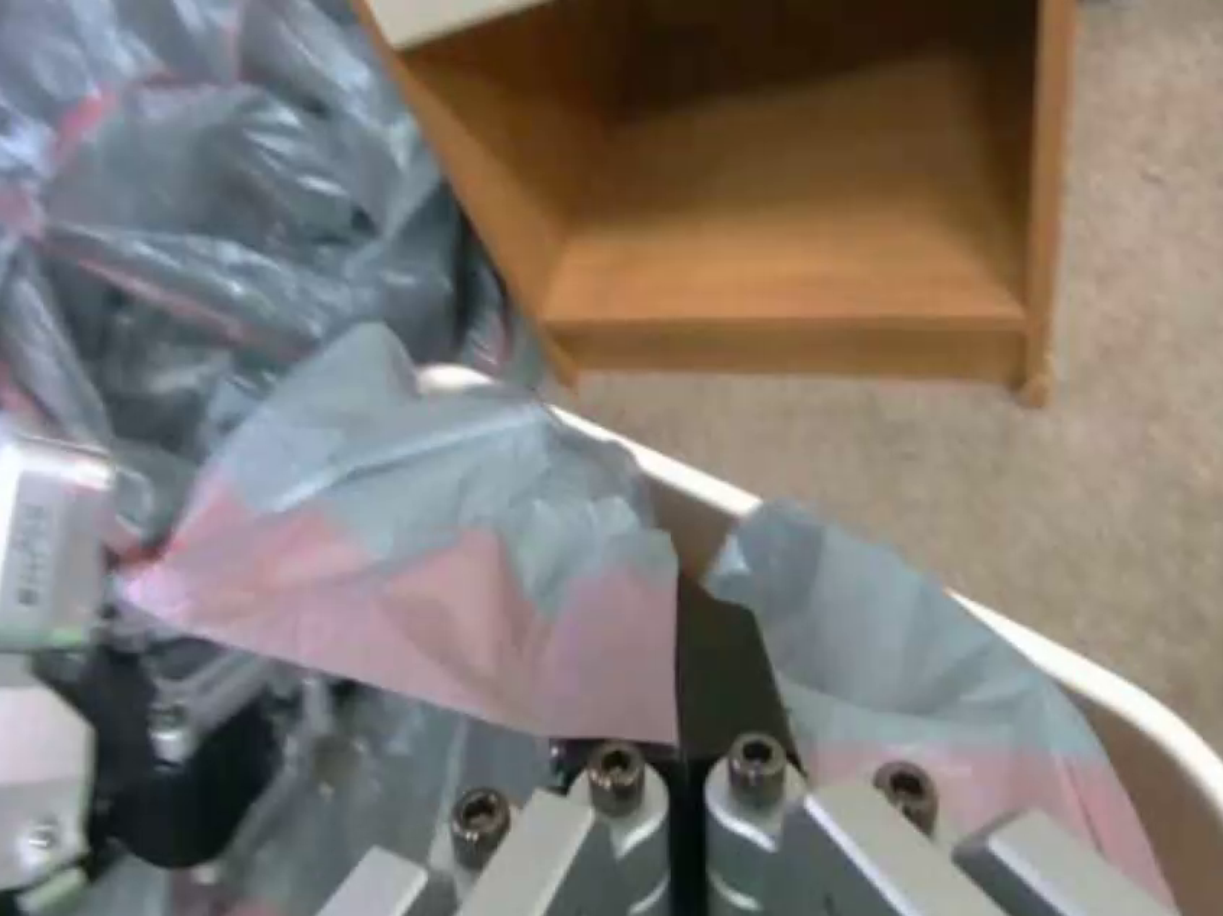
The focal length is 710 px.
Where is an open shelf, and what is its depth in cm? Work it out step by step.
Pixel: (792, 275)
Opposite edges: (464, 203), (1063, 203)
Span in pixels = 1063 - 464 = 599 px
Physical span ~ 40.7 cm
Distance = focal length * physical span / span in pixels = 710 * 40.7 / 599 = 48.2 cm
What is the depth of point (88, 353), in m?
0.641
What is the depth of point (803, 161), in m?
0.570
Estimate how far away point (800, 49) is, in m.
0.620
